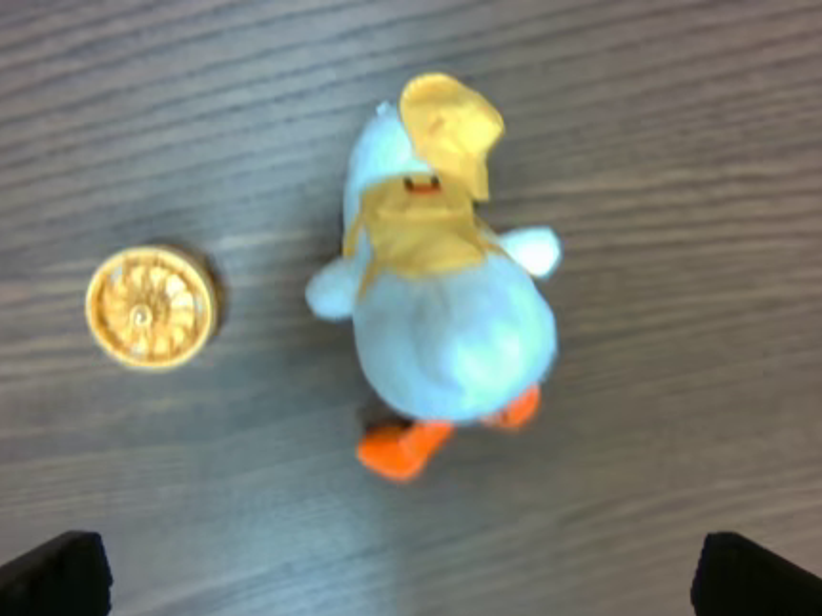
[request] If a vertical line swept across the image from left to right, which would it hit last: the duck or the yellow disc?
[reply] the duck
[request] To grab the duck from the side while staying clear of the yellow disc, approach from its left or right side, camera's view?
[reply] right
